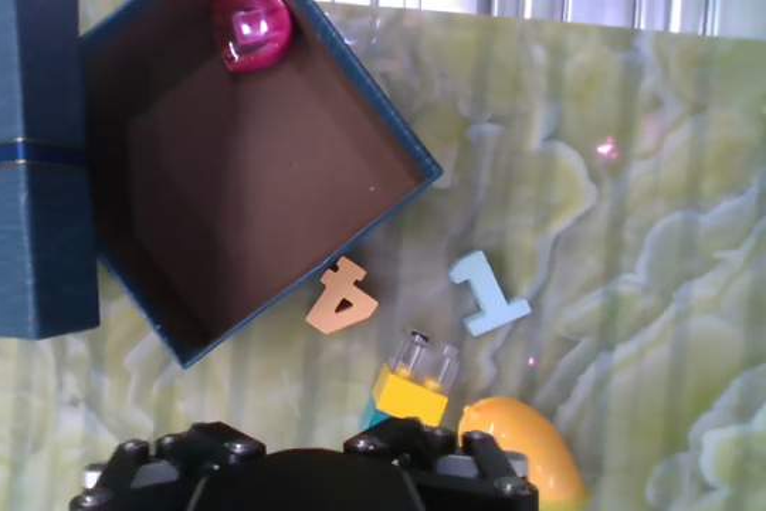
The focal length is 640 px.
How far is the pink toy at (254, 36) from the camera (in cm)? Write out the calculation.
Physical size ~ 4.0 cm
Opposite edges: (216, 36), (291, 36)
Size in the image = 291 - 216 = 75 px
Depth = focal length * physical size / size in the image = 640 * 4.0 / 75 = 34.1 cm
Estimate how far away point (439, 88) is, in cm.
34.7
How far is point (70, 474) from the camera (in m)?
0.357
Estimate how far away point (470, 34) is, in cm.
34.6
